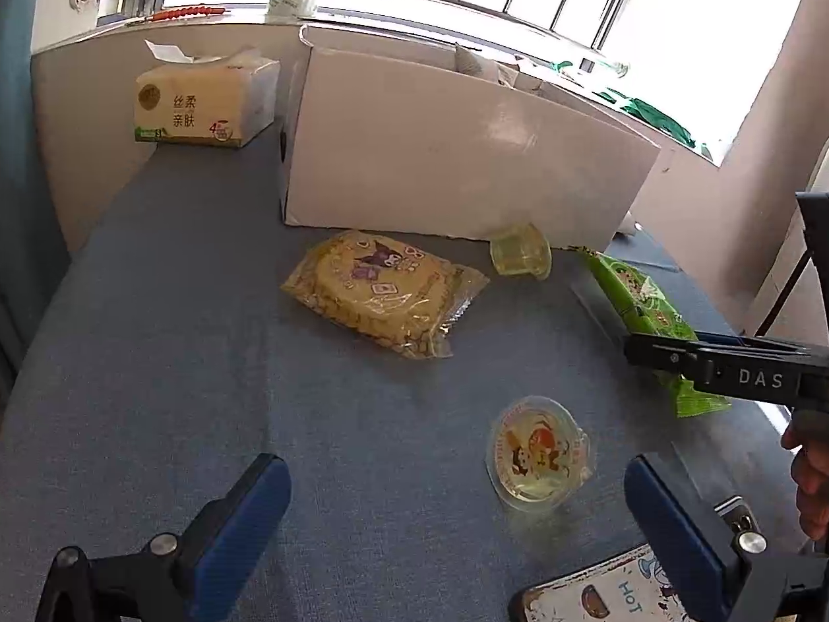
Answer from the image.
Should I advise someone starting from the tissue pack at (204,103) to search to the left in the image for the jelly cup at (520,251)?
no
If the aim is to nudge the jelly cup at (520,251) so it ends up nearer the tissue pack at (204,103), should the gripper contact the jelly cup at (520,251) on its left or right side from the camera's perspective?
right
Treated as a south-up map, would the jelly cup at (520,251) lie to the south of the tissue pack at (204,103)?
no
